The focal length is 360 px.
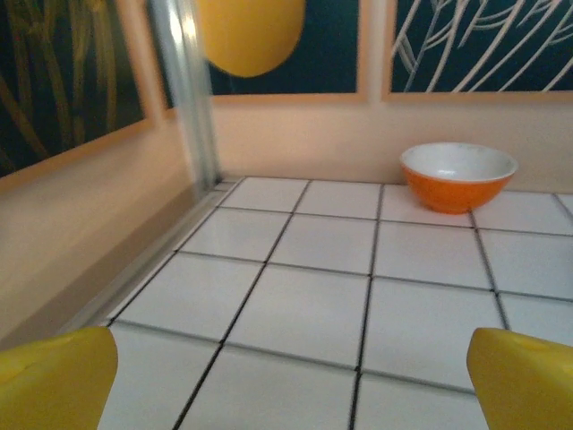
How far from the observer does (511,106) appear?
1.394 feet

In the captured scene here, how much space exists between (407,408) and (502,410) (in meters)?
0.147

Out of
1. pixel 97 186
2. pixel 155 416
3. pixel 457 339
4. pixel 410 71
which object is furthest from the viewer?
pixel 410 71

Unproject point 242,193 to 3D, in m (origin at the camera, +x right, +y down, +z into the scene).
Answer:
(-0.058, -0.033, 0.485)

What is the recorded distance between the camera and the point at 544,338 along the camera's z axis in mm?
245

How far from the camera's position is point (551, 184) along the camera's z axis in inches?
17.72

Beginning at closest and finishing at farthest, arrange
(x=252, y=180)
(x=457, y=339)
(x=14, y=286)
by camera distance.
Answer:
1. (x=457, y=339)
2. (x=14, y=286)
3. (x=252, y=180)

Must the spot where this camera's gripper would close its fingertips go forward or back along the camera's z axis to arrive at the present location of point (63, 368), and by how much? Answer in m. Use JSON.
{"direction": "back", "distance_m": 0.021}

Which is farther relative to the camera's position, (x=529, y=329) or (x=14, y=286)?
(x=14, y=286)

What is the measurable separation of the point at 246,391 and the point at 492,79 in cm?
43.4

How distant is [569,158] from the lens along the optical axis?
431 millimetres

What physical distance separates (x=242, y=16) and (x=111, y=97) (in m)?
0.203

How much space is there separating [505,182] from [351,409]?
27.9 cm

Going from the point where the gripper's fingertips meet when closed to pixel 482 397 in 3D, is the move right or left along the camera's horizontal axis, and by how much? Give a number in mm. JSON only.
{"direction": "right", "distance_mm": 50}

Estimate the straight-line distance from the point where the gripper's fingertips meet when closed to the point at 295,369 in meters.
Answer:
0.159

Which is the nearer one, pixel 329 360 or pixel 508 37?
pixel 329 360

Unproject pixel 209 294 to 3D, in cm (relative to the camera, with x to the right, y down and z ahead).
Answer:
(-6.5, 6.8, 30.9)

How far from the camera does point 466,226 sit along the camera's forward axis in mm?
376

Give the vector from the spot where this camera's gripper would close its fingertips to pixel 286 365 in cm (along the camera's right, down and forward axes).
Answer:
(0.0, 6.7, 14.6)

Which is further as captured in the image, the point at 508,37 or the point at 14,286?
the point at 508,37

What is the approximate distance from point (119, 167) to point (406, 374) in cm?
36.1

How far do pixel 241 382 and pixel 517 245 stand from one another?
28.8 cm

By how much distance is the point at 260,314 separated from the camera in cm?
28.3

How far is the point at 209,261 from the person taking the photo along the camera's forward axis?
35.3 cm

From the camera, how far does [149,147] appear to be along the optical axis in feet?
1.496

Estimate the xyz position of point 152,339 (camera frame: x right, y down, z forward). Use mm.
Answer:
(-100, 93, 267)

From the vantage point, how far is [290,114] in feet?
1.663
